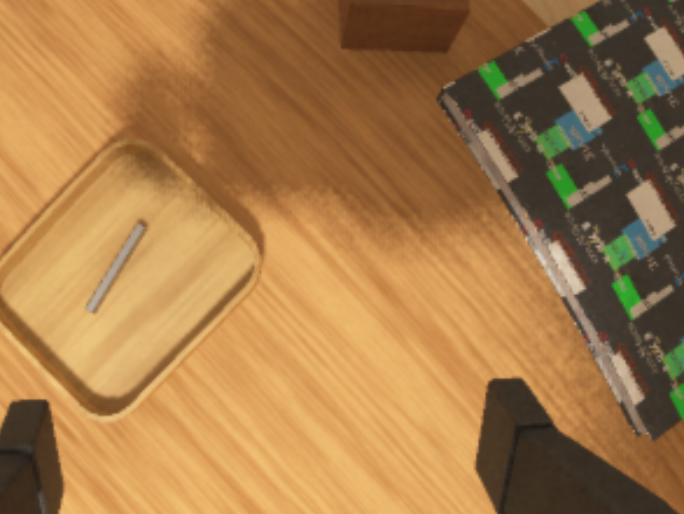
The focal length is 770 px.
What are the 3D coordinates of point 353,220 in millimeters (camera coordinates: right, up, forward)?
(5, 14, 307)

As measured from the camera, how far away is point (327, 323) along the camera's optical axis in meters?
0.301

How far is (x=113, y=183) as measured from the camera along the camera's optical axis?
0.297m

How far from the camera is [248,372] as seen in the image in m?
0.296

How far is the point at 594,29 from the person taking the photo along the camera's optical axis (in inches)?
12.17

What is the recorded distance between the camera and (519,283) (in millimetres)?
309

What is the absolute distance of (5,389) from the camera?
287mm

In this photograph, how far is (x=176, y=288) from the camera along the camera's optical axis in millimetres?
294

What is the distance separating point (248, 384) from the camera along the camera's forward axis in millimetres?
295
